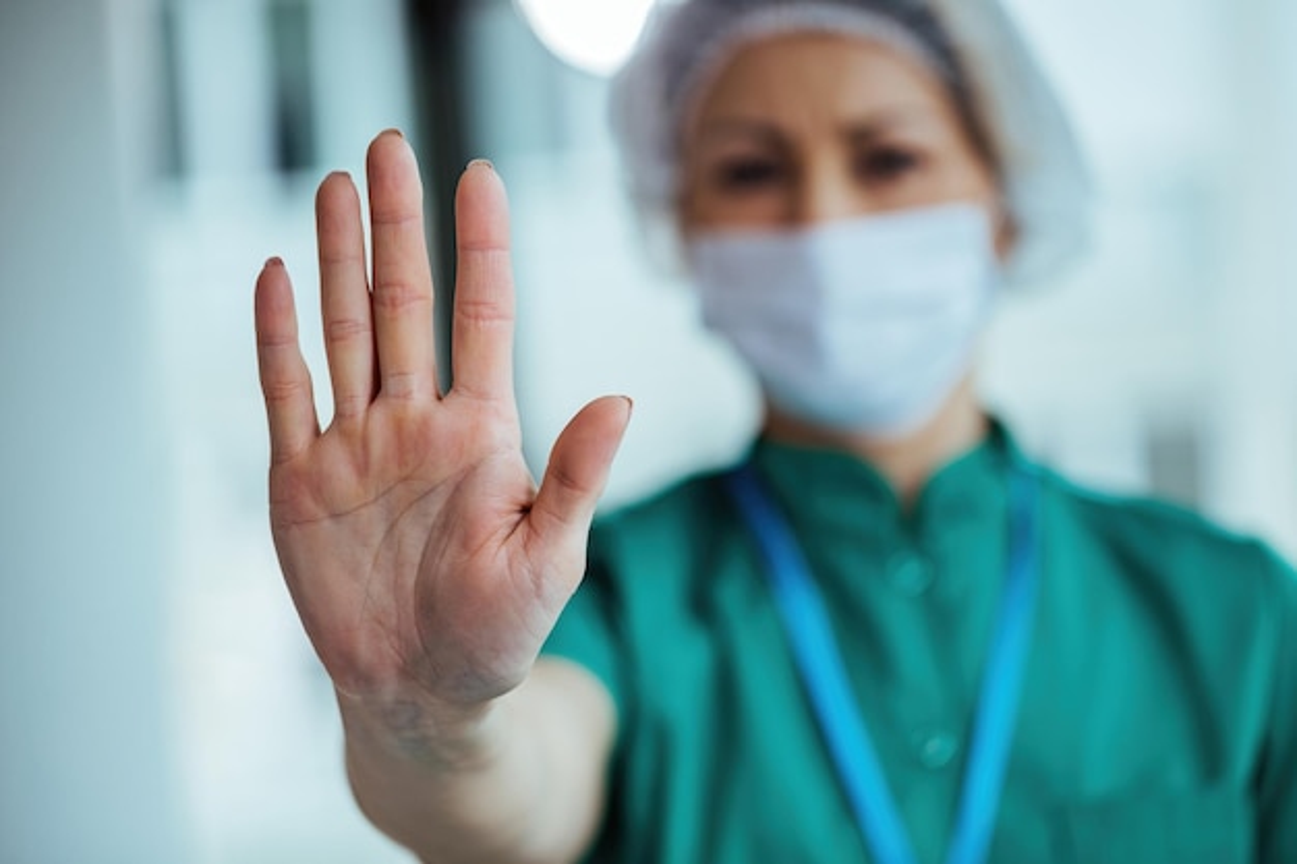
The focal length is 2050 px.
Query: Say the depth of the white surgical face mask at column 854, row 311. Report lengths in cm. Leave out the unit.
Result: 96.7
